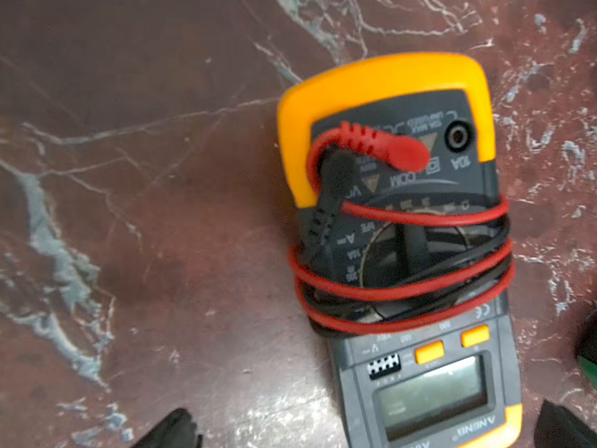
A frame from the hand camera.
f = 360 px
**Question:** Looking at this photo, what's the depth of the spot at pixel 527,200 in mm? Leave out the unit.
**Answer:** 159

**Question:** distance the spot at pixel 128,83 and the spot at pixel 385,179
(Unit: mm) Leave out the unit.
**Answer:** 87

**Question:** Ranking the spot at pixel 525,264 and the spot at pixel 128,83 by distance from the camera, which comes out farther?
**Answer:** spot at pixel 525,264

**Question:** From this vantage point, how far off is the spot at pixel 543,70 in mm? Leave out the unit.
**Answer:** 150

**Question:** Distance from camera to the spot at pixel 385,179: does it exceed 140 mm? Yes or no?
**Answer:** no

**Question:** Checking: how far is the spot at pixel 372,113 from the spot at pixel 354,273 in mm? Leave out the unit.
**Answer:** 43

